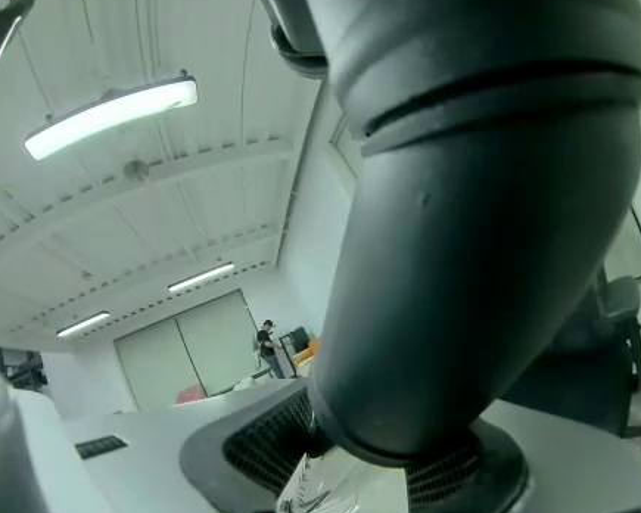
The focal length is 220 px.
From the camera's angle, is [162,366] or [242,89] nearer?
[242,89]

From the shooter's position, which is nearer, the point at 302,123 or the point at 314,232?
the point at 302,123

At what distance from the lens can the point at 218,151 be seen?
2.041 m

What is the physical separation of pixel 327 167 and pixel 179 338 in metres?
5.183

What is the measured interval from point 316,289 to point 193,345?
3528 mm

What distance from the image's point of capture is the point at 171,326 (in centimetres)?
484.5

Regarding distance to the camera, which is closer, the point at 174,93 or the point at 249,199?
the point at 174,93

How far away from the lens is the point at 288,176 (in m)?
2.644

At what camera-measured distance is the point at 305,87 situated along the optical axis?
1759mm

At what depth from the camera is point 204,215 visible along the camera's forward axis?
2882mm

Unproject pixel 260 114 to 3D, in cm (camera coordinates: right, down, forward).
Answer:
(-58.4, -131.4, 189.3)

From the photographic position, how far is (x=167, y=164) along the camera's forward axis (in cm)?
186.3

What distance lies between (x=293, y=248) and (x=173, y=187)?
2168 millimetres

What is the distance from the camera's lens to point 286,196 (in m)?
2.998

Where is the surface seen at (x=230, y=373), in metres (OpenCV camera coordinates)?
(-2.170, 2.695, 4.729)

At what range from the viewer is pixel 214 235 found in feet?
11.289

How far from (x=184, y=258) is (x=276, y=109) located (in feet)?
9.314

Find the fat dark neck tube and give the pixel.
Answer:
(482, 161)
